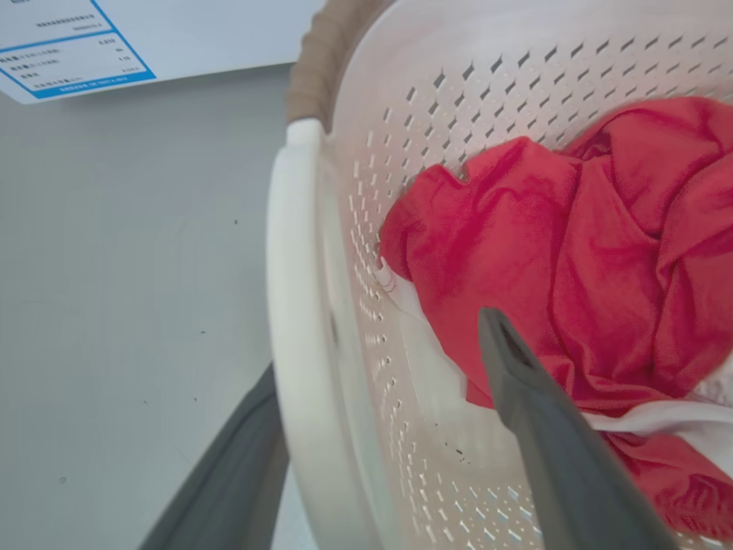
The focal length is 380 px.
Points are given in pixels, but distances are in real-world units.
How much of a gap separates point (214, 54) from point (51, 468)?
0.818 ft

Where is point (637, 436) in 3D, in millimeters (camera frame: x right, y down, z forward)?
(110, 67, 139)

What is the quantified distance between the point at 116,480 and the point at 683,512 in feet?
0.921

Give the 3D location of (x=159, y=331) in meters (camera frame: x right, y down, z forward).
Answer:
(-0.121, 0.033, 0.230)

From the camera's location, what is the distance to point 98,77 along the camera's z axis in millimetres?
208

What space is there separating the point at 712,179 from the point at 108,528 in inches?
13.99

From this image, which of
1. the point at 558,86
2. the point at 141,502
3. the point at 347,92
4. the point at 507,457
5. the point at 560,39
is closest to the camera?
the point at 347,92

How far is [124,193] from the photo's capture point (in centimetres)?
24.0

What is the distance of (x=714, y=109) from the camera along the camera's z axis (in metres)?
0.154

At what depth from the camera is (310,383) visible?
6.6 centimetres

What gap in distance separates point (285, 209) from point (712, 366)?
0.576 feet

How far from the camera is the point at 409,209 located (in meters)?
0.197

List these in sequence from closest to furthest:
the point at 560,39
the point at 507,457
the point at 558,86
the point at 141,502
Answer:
the point at 560,39
the point at 558,86
the point at 507,457
the point at 141,502

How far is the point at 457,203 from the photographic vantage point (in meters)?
0.197

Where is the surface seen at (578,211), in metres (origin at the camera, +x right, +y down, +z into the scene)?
(0.106, -0.032, 0.174)

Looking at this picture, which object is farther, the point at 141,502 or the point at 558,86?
the point at 141,502

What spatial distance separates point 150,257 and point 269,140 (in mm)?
101

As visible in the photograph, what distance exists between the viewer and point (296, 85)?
0.090 meters

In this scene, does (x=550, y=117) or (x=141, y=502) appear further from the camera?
(x=141, y=502)

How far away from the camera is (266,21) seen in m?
0.181

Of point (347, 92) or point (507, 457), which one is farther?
point (507, 457)

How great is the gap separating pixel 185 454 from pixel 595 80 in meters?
0.291

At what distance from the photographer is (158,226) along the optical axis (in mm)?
237
